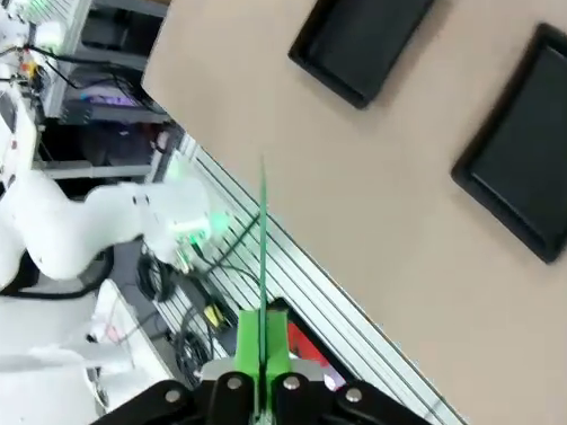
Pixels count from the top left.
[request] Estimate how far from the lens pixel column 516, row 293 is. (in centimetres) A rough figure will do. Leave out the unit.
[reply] 37
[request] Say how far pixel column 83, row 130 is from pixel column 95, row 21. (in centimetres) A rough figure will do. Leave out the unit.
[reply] 72
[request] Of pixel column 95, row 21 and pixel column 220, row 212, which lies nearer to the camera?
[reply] pixel column 220, row 212
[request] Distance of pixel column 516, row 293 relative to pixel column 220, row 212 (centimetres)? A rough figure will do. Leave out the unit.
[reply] 59
